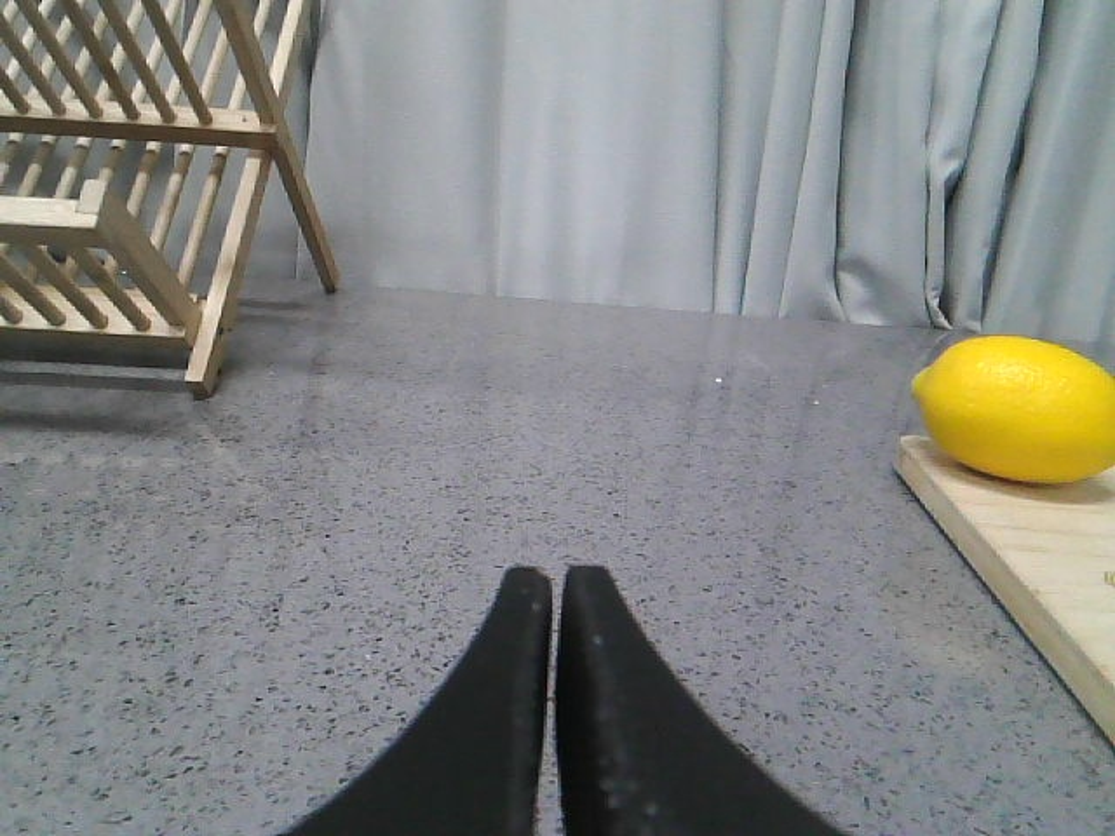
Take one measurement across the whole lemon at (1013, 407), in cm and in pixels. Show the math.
Physical size ≈ 6.3 cm
Endpoints: (1013, 337), (1013, 478)
Apparent size = 478 - 337 = 141 px
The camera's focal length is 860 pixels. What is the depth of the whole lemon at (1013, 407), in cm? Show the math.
Distance = focal length × physical size / apparent size = 860 × 6.3 / 141 = 38.4 cm
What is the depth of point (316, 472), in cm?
39.3
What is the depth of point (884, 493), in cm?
40.9
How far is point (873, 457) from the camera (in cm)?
45.5
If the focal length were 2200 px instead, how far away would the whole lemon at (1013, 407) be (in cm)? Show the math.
Distance = focal length × physical size / apparent size = 2200 × 6.3 / 141 = 98.3 cm
